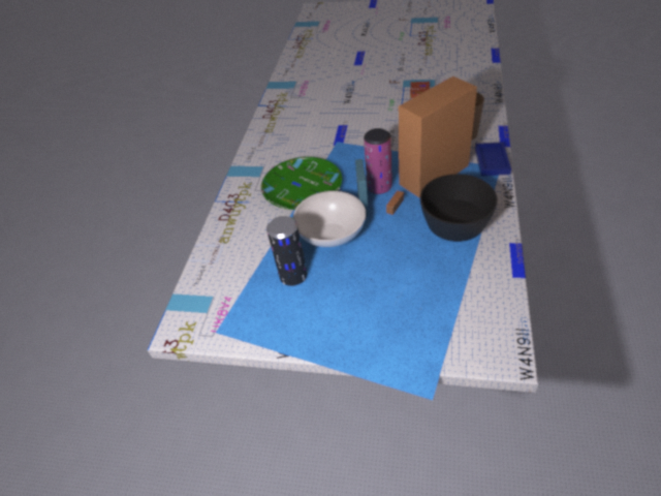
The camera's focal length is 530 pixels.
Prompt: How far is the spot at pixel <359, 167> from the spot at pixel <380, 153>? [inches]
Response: 2

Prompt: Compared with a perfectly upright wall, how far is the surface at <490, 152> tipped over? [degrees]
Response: 88

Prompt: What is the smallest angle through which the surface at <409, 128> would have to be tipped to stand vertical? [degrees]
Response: 0

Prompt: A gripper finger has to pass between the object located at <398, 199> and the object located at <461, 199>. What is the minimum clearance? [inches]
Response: 2

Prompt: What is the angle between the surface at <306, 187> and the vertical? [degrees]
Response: 90

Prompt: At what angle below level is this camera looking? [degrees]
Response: 46

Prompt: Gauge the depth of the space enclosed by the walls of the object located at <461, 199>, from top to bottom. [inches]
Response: 2

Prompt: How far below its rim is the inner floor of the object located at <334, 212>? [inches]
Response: 2

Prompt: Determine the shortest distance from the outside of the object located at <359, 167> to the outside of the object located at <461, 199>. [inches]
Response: 4

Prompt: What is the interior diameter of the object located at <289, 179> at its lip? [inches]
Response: 7

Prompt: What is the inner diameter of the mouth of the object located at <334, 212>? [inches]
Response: 5

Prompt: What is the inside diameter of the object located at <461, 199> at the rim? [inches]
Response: 5

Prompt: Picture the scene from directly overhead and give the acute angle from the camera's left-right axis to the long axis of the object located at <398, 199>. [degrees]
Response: 59

